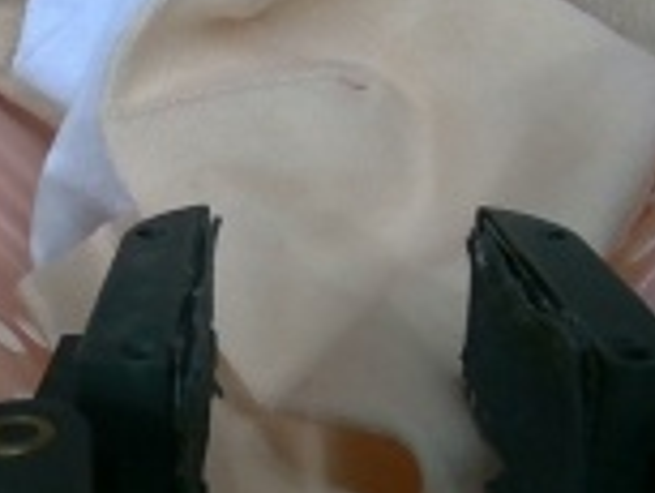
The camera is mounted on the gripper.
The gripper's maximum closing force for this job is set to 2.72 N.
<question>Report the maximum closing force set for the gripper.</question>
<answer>The maximum closing force is set to 2.72 N.</answer>
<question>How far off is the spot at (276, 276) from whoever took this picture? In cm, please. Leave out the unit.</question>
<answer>11.6</answer>
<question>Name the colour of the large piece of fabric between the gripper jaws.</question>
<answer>Cream or beige</answer>
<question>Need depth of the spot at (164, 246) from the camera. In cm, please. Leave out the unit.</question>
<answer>9.1</answer>
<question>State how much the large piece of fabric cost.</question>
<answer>Can't tell from the photo</answer>
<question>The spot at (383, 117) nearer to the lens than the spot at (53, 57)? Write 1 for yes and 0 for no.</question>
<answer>1</answer>
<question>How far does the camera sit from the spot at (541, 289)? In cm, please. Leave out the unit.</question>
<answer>8.6</answer>
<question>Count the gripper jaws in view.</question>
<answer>Two</answer>
